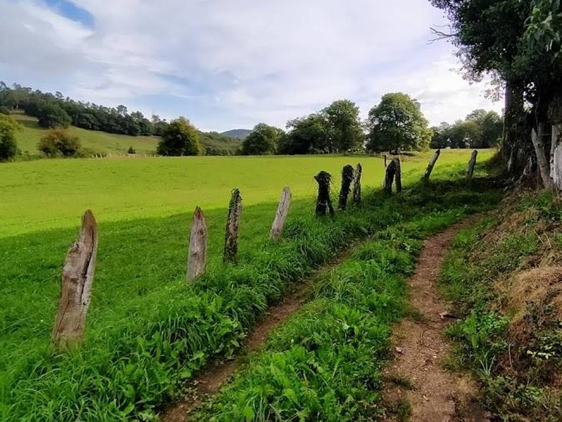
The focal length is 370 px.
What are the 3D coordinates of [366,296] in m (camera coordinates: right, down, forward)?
(1.38, 1.34, 5.72)

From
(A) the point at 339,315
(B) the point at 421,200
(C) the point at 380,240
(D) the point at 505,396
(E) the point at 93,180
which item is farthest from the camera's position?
(E) the point at 93,180

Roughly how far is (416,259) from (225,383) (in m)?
4.99

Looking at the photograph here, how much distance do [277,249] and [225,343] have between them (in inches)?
116

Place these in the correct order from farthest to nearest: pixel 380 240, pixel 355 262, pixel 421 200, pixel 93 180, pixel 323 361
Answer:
pixel 93 180 → pixel 421 200 → pixel 380 240 → pixel 355 262 → pixel 323 361

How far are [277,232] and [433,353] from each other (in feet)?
16.1

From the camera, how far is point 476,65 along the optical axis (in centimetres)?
1342

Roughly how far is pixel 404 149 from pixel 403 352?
59.1m

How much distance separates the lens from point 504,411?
3272 mm

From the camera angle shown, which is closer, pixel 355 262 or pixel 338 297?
pixel 338 297

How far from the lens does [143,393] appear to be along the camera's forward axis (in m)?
4.42

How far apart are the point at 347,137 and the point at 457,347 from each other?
68289 mm

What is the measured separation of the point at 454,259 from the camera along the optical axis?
7402 mm

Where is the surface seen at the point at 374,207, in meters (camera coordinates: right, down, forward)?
(3.26, -0.12, 12.35)

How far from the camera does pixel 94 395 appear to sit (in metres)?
4.21

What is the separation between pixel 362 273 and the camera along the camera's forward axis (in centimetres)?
652

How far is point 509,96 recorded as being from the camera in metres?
17.4

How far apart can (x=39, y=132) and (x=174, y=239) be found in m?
84.2

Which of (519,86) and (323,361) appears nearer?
(323,361)

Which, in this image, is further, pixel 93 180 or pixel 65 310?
pixel 93 180

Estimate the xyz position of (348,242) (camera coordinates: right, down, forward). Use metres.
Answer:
(1.82, 0.82, 9.55)

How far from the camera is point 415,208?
1255 cm

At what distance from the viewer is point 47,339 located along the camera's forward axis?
577cm
